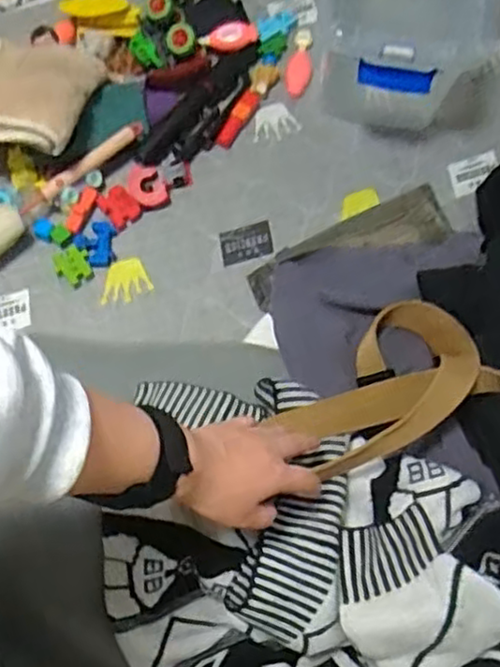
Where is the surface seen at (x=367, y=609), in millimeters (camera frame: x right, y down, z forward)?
(98, 233, 567)

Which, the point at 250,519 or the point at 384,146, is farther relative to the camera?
the point at 384,146

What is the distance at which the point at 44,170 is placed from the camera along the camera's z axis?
0.895 meters

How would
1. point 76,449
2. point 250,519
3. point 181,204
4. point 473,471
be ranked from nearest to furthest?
1. point 76,449
2. point 250,519
3. point 473,471
4. point 181,204

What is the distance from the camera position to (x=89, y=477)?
38.6 cm

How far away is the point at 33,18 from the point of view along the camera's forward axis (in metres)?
1.007

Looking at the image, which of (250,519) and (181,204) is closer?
(250,519)

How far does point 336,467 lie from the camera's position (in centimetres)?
59.8

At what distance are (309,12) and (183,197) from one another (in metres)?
0.327

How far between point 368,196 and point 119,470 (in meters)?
0.649

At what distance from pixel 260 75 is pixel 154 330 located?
15.30 inches

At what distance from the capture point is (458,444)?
2.190ft

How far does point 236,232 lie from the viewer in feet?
2.988

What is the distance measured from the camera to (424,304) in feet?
2.378

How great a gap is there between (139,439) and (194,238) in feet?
1.732

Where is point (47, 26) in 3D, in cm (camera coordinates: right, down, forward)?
(-27.0, -39.9, 94.4)

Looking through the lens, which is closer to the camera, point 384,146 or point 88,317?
point 88,317

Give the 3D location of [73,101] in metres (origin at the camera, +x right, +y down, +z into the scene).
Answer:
(-0.216, -0.276, 0.858)

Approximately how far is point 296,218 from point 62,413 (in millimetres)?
614

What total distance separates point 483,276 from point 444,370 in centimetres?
14.2

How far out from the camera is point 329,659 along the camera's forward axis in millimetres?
632

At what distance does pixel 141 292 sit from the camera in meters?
0.878

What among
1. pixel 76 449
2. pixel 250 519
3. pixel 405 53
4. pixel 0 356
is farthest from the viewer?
pixel 405 53
